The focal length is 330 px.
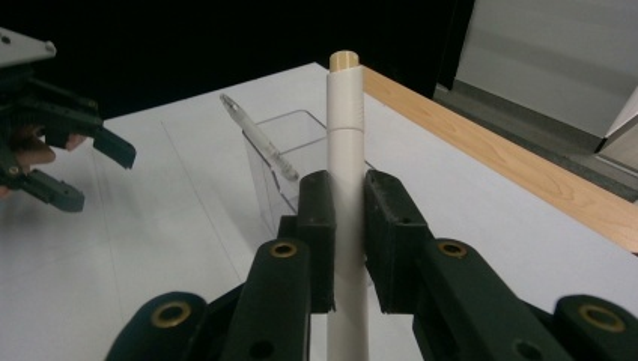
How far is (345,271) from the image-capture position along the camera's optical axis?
0.09m

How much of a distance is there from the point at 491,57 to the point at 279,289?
6.091ft

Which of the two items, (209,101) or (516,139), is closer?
(209,101)

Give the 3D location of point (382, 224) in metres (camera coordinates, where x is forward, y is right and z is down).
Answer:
(0.076, 0.015, 0.010)

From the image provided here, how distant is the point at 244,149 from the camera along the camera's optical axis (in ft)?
1.38

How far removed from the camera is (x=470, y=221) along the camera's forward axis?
1.037 ft

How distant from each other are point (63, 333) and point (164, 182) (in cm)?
17.2

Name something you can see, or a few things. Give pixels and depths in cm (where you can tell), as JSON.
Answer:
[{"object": "transparent pen", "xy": [259, 139]}, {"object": "white pen", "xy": [346, 142], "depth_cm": 9.2}]

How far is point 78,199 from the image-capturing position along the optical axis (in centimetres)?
24.8

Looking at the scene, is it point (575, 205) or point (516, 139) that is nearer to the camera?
point (575, 205)

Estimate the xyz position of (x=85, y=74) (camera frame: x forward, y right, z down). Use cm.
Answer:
(69.1, -49.7, -22.5)

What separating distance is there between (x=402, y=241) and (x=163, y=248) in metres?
0.29

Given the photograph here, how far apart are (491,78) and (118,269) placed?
1.80m

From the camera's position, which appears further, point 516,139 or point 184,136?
point 516,139

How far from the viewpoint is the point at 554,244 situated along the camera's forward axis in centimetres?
29.3

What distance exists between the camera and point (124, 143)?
0.973ft

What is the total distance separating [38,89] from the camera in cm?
27.8

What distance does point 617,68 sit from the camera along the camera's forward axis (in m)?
1.22
